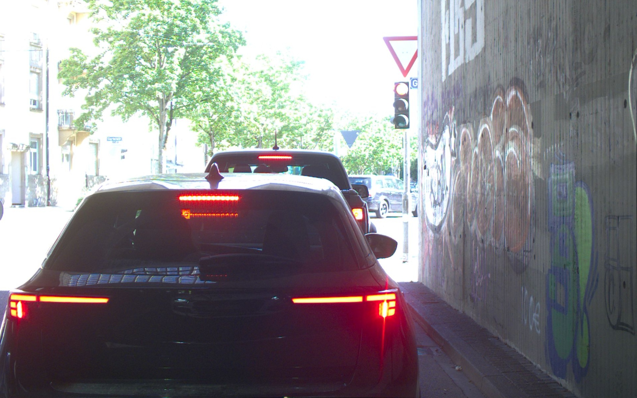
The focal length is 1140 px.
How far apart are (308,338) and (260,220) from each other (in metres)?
0.67

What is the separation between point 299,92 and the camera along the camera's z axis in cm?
7852

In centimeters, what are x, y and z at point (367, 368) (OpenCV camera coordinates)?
(20, 67, 437)

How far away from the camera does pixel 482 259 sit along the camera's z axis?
11419 mm

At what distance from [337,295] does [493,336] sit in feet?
20.5

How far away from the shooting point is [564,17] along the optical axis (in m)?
7.83

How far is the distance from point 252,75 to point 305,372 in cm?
6328

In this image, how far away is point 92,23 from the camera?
64.1 m

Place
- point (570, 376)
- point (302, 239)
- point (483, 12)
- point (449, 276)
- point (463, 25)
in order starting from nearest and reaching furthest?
point (302, 239), point (570, 376), point (483, 12), point (463, 25), point (449, 276)

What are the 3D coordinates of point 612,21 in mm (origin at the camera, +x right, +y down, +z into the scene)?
(1762, -1024, 6765)

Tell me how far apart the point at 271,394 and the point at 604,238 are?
10.6ft

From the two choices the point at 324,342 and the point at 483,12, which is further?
the point at 483,12

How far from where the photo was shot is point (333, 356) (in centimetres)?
434

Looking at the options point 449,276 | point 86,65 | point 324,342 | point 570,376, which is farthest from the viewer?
point 86,65

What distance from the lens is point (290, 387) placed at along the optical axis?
4.27m

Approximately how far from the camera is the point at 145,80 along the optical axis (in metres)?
53.9

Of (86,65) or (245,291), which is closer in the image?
(245,291)

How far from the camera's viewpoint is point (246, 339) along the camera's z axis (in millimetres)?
4287

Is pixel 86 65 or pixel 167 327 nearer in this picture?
pixel 167 327

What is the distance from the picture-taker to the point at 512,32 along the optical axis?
387 inches

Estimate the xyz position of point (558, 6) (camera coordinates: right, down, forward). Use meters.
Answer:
(1.71, -1.32, 8.04)

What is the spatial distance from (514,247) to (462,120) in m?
3.26

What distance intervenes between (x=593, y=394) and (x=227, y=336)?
12.0ft
